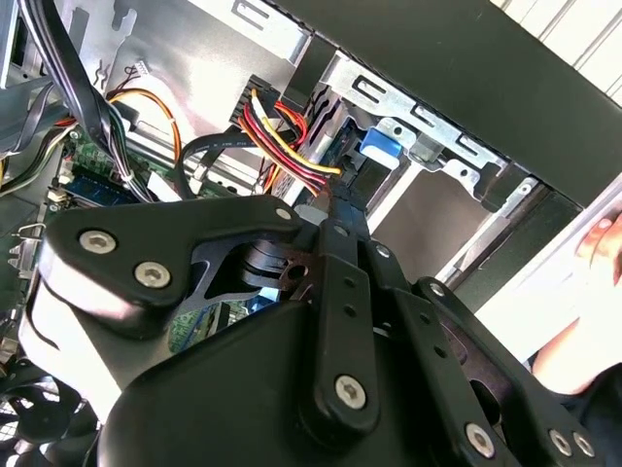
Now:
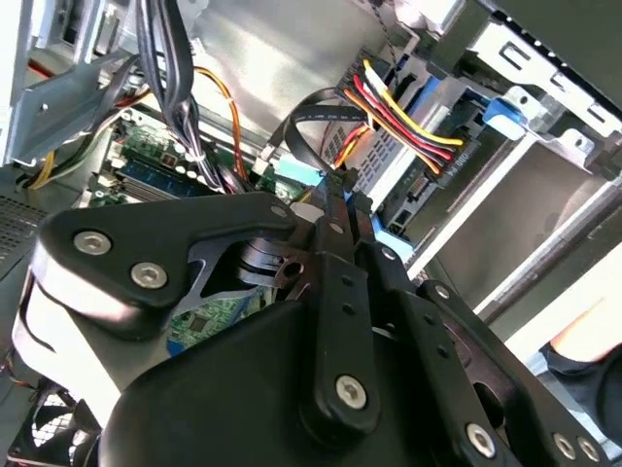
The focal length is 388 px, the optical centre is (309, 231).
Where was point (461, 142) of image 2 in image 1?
[338, 171]
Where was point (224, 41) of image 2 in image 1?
[168, 63]
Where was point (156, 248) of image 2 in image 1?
on the gripper
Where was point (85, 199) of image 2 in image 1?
[42, 213]
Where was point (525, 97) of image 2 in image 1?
[399, 128]
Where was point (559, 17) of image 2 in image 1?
[402, 53]
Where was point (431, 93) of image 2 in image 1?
[328, 121]
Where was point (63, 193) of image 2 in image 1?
[21, 206]
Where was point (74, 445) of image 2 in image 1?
[14, 454]
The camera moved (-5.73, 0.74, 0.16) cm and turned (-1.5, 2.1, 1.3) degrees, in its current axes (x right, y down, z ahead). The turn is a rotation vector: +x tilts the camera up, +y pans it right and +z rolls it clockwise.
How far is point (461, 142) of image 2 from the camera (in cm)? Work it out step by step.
Same point in image 1: (338, 171)
Lens distortion: small
With the camera's turn undone = (338, 171) rotated by (1.5, -2.1, -1.3) degrees = (322, 160)
Disparity in x = 322 - 461 = -139 px
Pixels from centre = 322 - 309 = 13 px
Depth = (focal length * move right - pixels from centre * move ahead) / disparity = (388 * (-5.73) - 13 * 0.16) / (-139) = (-2223.24 - 2.08) / (-139) = -2225.32 / (-139) = 16.0 cm
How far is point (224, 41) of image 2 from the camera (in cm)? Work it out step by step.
Same point in image 1: (168, 63)
Lens distortion: small
With the camera's turn undone = (168, 63) rotated by (1.5, -2.1, -1.3) degrees = (146, 52)
Disparity in x = 146 - 224 = -78 px
Pixels from centre = 146 - 309 = -163 px
Depth = (focal length * move right - pixels from centre * move ahead) / disparity = (388 * (-5.73) - (-163) * 0.16) / (-78) = (-2223.24 - (-26.08)) / (-78) = -2197.16 / (-78) = 28.2 cm
